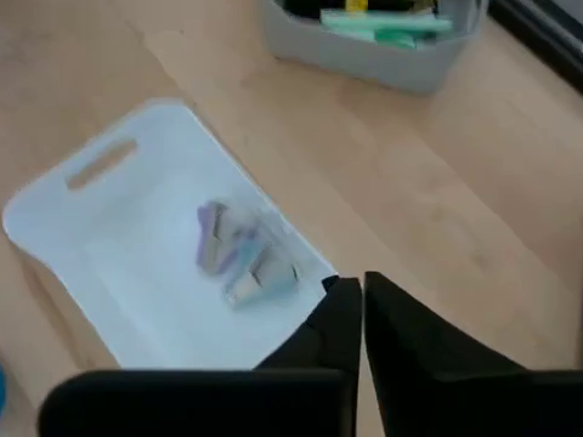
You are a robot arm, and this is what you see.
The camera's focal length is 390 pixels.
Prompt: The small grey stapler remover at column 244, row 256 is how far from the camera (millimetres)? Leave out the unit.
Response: 298

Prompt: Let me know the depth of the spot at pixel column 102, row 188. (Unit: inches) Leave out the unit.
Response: 12.0

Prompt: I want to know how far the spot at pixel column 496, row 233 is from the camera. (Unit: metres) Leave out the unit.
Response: 0.323

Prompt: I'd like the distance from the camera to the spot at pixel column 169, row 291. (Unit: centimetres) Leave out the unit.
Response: 31.8

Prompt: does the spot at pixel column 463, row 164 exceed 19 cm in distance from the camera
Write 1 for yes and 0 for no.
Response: 1

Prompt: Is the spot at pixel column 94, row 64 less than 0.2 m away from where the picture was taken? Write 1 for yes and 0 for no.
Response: 0

